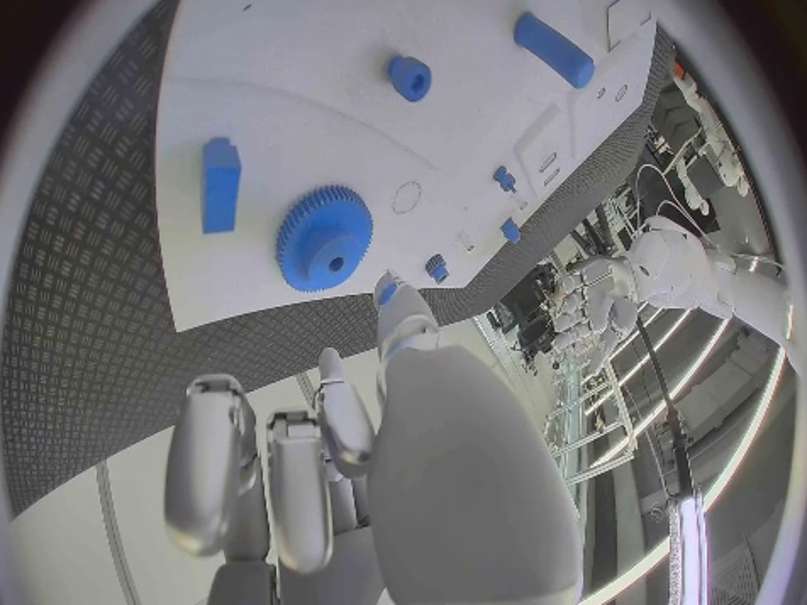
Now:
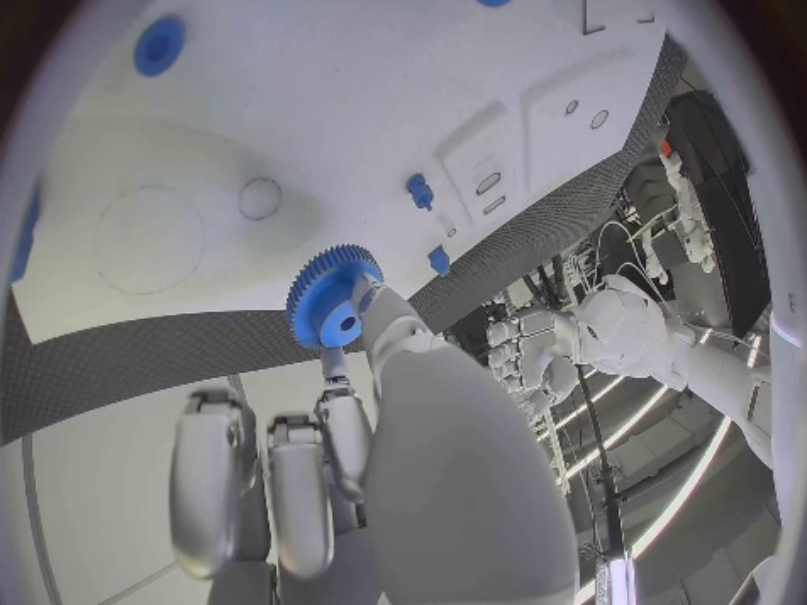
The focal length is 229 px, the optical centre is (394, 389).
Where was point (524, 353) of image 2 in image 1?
[589, 299]
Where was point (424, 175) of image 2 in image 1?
[505, 166]
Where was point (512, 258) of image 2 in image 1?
[559, 218]
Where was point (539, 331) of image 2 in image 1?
[599, 278]
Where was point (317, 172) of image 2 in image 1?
[444, 174]
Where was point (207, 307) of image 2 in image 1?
[346, 290]
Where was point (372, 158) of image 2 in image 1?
[476, 161]
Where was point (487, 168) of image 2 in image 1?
[547, 152]
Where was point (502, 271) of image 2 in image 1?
[551, 232]
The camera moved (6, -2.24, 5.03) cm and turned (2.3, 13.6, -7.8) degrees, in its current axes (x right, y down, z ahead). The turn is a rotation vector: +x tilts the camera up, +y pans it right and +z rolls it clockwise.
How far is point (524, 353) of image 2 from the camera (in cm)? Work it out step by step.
Match in image 1: (589, 299)
Lens distortion: too large to triangulate
Estimated depth ~ 26.8 cm
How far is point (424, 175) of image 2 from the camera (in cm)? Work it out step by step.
Match in image 1: (505, 166)
Lens distortion: too large to triangulate
Estimated depth ~ 13.4 cm
